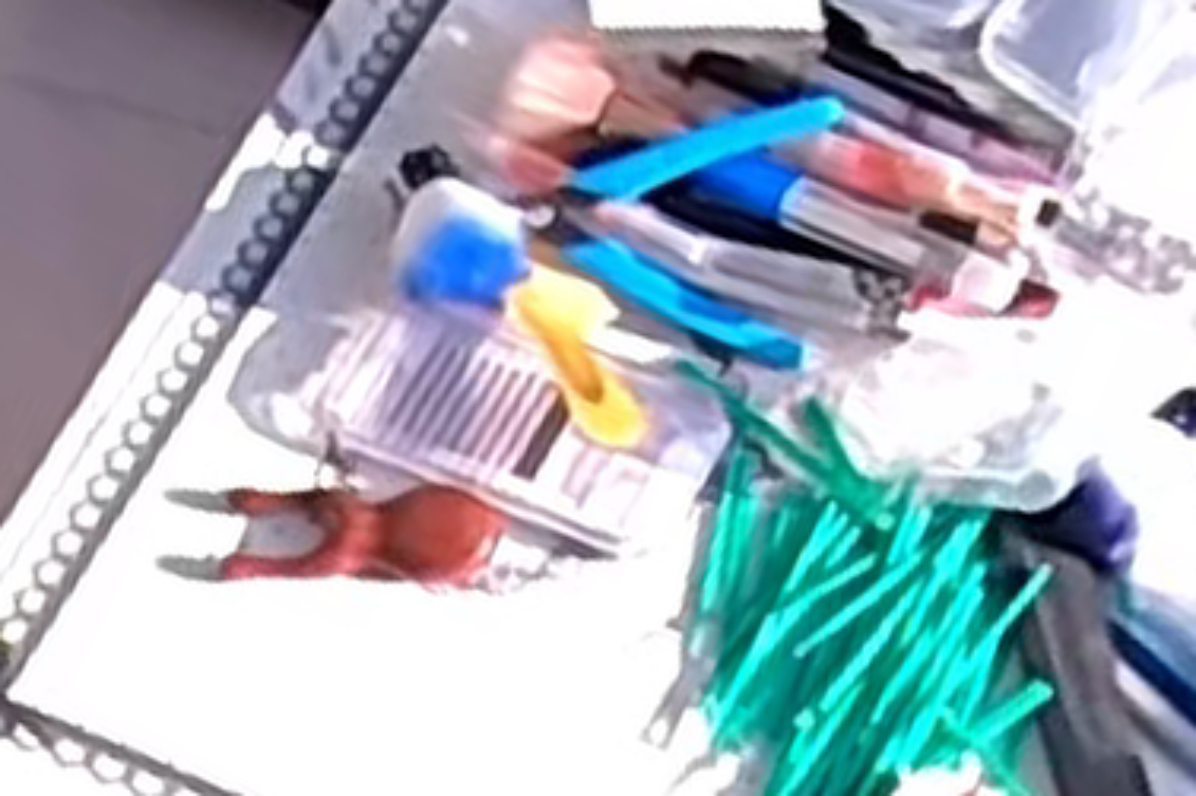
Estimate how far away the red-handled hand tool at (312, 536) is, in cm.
80.2
